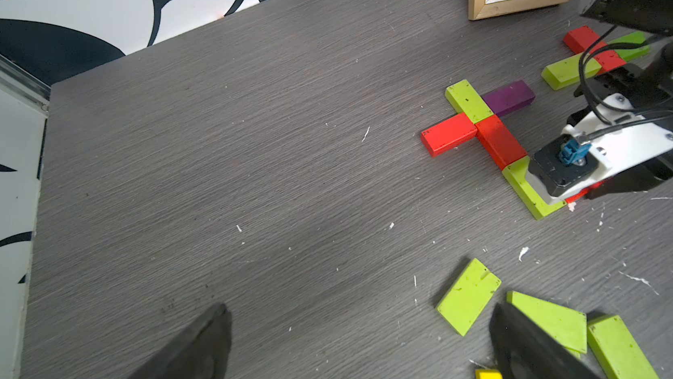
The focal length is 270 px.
the lime top block at (x=467, y=102) fingertip range:
12.0 inches
the purple arm block at (x=510, y=97) fingertip range:
13.1 inches
the red arm block at (x=448, y=138) fingertip range:
10.3 inches
